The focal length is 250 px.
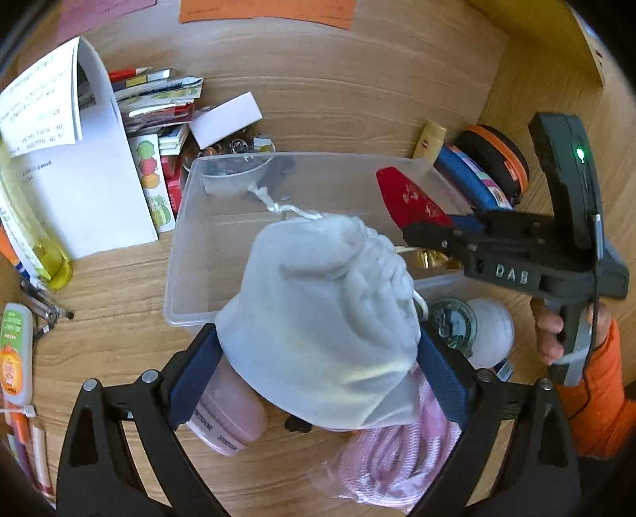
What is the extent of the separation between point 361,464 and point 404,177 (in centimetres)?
21.2

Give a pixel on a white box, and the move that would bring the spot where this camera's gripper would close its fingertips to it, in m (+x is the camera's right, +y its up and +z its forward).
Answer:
(226,119), offset (-0.092, 0.173, 0.075)

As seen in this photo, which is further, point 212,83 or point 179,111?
point 212,83

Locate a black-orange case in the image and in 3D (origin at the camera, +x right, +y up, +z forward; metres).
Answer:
(497, 159), at (0.295, 0.161, 0.300)

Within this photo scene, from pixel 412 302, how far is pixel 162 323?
18.7 cm

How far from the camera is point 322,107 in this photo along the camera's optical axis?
0.295 m

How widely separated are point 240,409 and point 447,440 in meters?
0.132

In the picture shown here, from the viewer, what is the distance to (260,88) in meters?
0.248

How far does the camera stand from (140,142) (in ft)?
0.507

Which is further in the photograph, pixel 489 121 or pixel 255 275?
pixel 489 121

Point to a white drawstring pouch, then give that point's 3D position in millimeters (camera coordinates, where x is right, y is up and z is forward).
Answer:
(325,318), at (3, -23, 92)

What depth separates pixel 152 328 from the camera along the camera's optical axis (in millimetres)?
164

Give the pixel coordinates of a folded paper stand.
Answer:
[72, 159]

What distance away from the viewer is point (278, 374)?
0.090 metres

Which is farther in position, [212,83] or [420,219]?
[212,83]

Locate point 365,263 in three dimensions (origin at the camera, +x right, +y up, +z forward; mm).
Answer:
(19, -2, 99)

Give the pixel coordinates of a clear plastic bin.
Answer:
(187,222)

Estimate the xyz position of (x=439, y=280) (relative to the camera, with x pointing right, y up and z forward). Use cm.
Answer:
(7.9, -1.5, 14.6)

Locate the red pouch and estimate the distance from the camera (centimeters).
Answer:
[413, 199], 18.2 centimeters

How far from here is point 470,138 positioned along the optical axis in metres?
0.341

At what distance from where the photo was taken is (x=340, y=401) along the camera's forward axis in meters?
0.087

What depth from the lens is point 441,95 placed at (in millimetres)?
316

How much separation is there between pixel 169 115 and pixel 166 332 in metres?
0.179
